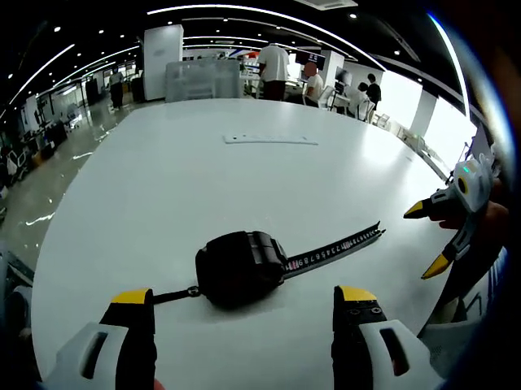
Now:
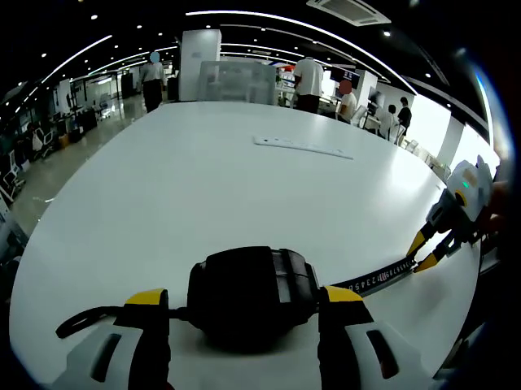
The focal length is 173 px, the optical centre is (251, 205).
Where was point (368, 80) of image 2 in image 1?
[334, 60]
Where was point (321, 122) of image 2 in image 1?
[289, 110]
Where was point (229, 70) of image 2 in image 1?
[192, 64]
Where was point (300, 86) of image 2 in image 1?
[265, 73]
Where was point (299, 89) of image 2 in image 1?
[264, 76]
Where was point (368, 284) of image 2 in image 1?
[333, 252]
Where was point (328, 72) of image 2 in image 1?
[293, 55]
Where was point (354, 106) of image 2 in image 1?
[321, 86]
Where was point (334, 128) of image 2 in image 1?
[301, 115]
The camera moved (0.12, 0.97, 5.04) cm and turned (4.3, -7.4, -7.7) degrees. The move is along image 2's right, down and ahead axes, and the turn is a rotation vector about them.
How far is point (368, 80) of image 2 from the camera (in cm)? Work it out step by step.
In image 1: (334, 60)
Lens distortion: too large to triangulate
Estimated depth: about 259.9 cm
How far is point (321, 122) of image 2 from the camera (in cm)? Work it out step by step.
In image 1: (289, 110)
Lens distortion: too large to triangulate
Estimated depth: about 67.2 cm
